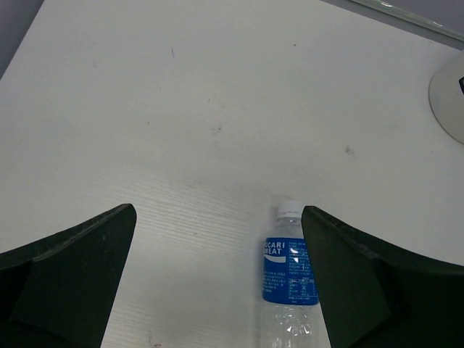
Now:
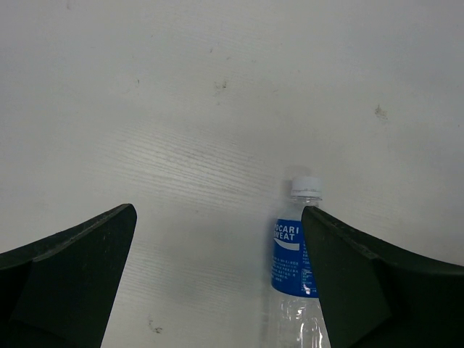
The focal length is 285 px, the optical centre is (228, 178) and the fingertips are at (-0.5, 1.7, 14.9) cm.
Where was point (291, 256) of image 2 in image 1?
[279, 268]
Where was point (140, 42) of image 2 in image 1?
[150, 93]
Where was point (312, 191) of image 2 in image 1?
[294, 212]
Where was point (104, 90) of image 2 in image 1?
[118, 130]
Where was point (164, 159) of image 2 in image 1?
[167, 187]
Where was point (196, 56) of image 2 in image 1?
[196, 104]
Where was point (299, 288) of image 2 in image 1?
[286, 296]
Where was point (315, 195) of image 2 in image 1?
[297, 216]
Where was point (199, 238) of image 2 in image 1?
[196, 258]
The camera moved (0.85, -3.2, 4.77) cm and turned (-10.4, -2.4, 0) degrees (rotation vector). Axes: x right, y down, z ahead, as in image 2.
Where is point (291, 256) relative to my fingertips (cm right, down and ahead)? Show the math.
In image 1: (279, 268)
Lens distortion: small
Corrected for the turn = (279, 268) rotated by (10.4, 2.4, 0) degrees = (289, 214)
Shift in y = 214 − 256 = -42 px
Pixels from centre = 214 − 178 = 36 px
Depth = (focal length × move down − pixels from centre × move ahead) ÷ shift = (285 × (-3.2) − 36 × 4.77) ÷ (-42) = (-912 − 171.72) ÷ (-42) = -1083.72 ÷ (-42) = 25.8 cm
Right of the camera = (x − centre x) × depth ÷ focal length = (291 − 228) × 25.8 ÷ 285 = 5.7 cm
Down from the camera = (y − centre y) × depth ÷ focal length = (256 − 178) × 25.8 ÷ 285 = 7.1 cm
Offset = (right, down, depth) − fingertips = (5.7, 7.1, 25.8) − (-0.5, 1.7, 14.9) = (6.2, 5.4, 10.9) cm
If I closed now, would that point be between the fingertips? no
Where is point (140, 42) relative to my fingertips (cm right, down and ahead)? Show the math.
In image 1: (150, 93)
Lens distortion: small, but the point shifts too little to triangulate reliably
Estimated depth ≈ 31.3 cm
Right of the camera ≈ -9.9 cm
Down from the camera ≈ -15.2 cm
Offset = (right, down, depth) − fingertips = (-9.9, -15.2, 31.3) − (-0.5, 1.7, 14.9) = (-9.4, -16.9, 16.4) cm
If I closed now, would that point be between the fingertips? no
